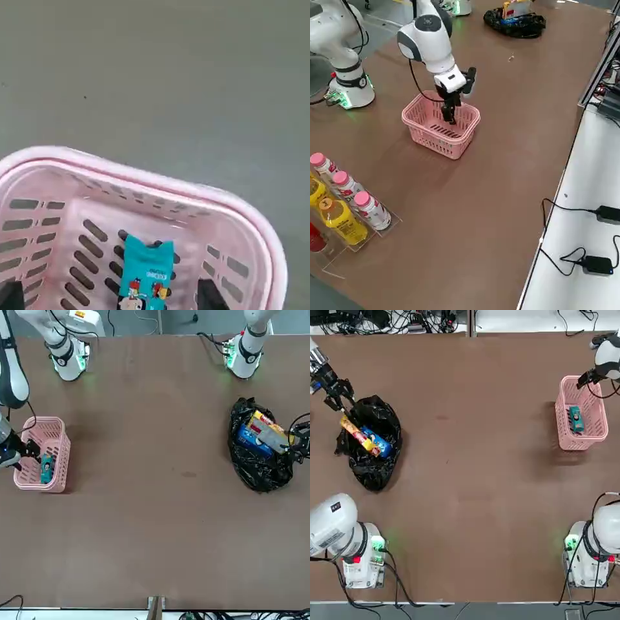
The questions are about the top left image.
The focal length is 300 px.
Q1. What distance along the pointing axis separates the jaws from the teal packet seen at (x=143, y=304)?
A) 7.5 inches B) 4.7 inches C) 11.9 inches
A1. B)

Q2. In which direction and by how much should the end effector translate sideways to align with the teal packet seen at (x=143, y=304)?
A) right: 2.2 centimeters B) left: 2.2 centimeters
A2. A)

